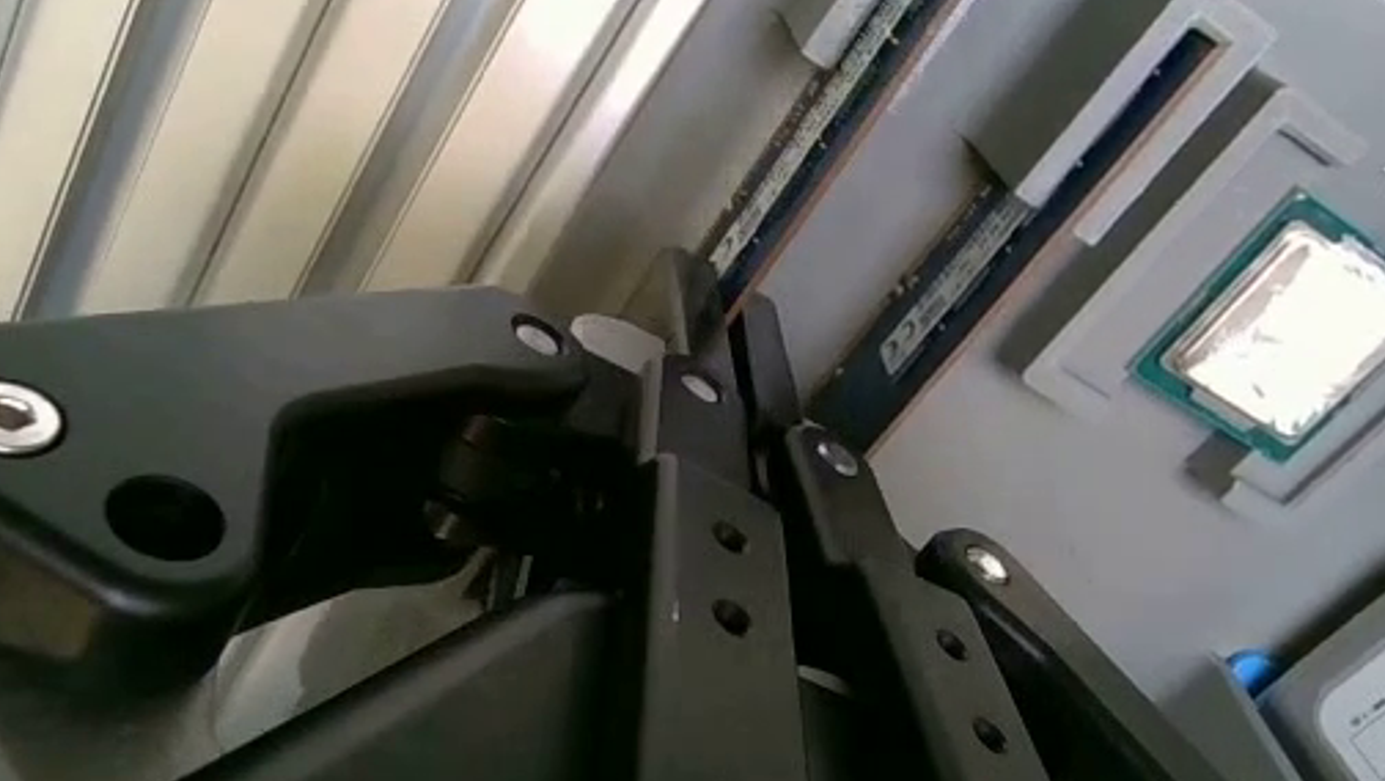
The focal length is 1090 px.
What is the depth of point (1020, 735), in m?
0.086
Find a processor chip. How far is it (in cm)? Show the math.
Position in the image: (1309, 309)
Endpoints: (1210, 422), (1372, 247)
Span in the image = √((1372 − 1210)² + (422 − 247)²) = 238 px
Real span ≈ 3.6 cm
Depth = focal length × real span / span in the image = 1090 × 3.6 / 238 = 16.5 cm
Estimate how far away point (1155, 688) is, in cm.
22.5
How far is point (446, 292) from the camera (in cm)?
11.3
